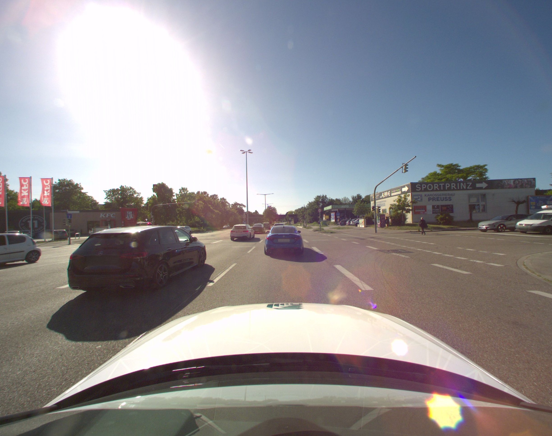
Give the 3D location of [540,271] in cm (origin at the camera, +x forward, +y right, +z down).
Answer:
(589, 739, 149)

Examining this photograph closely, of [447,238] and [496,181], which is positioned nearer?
[447,238]

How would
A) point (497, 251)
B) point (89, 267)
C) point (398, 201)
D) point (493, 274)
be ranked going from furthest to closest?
1. point (398, 201)
2. point (497, 251)
3. point (493, 274)
4. point (89, 267)

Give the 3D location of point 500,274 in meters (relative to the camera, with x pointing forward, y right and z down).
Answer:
(5.81, 6.16, 1.52)

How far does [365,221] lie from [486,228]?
57.6 ft

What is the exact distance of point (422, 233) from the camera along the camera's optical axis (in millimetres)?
20978

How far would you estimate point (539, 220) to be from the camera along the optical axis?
51.5ft

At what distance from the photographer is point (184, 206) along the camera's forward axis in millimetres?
62306

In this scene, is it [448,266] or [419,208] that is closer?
[448,266]

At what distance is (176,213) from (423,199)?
157 ft

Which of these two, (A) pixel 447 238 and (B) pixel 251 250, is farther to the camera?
(A) pixel 447 238

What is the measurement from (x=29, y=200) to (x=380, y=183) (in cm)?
4627

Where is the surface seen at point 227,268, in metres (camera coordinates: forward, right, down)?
(7.53, -1.68, 1.71)

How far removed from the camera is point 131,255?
434 centimetres

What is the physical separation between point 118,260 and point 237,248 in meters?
9.19

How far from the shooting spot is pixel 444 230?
24869 mm

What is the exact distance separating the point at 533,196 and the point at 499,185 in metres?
4.99

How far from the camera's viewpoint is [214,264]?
8.24 meters

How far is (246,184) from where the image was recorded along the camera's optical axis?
39.2 m

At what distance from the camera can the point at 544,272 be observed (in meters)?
5.83

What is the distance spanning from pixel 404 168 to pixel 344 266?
55.8 feet

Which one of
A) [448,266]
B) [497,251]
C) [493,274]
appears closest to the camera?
[493,274]

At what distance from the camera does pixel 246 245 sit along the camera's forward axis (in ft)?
49.5
